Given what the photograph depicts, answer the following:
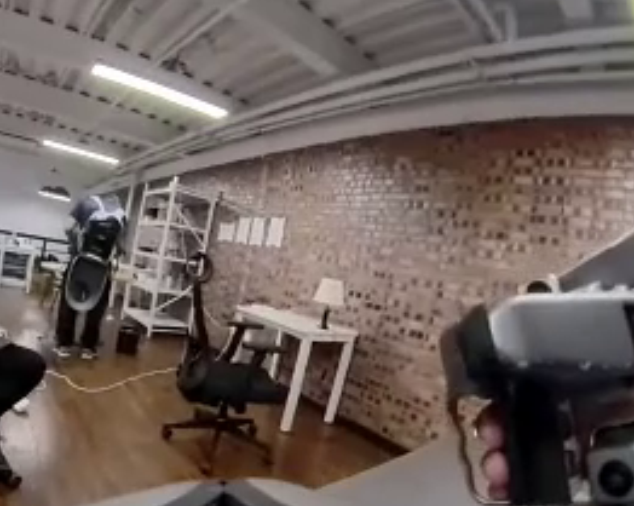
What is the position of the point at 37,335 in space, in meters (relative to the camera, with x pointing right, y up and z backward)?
(-2.593, -0.745, -2.690)

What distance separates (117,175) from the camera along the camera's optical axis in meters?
5.10

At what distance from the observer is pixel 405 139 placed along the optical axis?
2.83 metres

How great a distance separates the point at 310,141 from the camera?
343.7cm

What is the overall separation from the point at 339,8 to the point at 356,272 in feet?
6.22

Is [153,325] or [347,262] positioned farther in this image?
[153,325]

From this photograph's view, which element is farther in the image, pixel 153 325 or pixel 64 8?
pixel 153 325

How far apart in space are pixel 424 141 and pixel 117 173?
4.55 meters

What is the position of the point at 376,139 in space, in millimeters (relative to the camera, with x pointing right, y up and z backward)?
(492, 915, -3000)

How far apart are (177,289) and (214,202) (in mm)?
1163

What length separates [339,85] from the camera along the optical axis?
2.69 meters

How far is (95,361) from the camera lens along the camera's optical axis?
255.2 cm

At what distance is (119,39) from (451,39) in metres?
2.74

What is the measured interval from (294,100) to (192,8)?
108.9cm

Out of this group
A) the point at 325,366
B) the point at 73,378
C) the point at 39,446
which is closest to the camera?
the point at 39,446

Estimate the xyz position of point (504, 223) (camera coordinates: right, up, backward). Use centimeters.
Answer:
(115.4, 18.9, -225.1)

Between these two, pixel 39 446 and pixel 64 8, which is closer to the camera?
pixel 39 446

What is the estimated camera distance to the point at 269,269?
11.465 ft

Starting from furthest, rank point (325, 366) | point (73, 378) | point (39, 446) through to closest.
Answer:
point (325, 366) → point (73, 378) → point (39, 446)

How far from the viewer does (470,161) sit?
8.074ft

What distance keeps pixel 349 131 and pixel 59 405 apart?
3.03 m

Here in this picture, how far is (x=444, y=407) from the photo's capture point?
2.23 metres

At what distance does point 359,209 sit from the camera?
2975 millimetres
